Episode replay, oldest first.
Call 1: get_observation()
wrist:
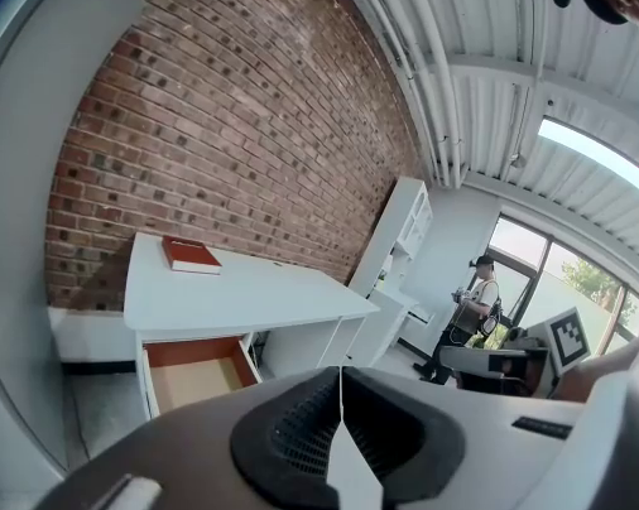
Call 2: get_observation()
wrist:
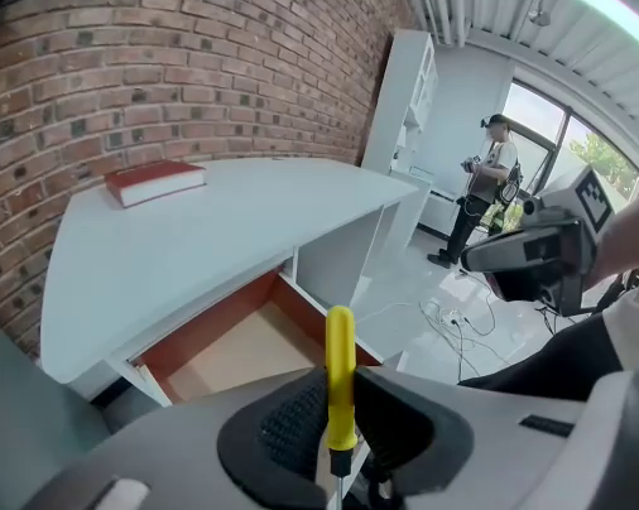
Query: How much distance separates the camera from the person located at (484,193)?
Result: ~1.41 m
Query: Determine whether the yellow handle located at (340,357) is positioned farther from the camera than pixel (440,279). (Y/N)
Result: N
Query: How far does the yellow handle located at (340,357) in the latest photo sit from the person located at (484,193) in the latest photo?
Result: ~2.11 m
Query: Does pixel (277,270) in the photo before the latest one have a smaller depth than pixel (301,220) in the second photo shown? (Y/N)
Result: N
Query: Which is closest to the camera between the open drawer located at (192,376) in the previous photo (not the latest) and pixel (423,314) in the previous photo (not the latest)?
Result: The open drawer located at (192,376) in the previous photo (not the latest)
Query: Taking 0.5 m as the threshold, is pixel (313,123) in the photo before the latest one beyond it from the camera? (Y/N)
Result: Y
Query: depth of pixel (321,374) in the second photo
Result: ~0.09 m
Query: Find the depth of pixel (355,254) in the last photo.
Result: ~0.90 m
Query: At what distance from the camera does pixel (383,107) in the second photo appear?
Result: ~1.28 m
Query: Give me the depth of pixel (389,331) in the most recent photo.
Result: ~1.02 m
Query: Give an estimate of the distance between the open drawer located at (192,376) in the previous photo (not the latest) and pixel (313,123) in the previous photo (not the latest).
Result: ~1.33 m
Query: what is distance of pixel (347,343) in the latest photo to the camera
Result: ~0.11 m
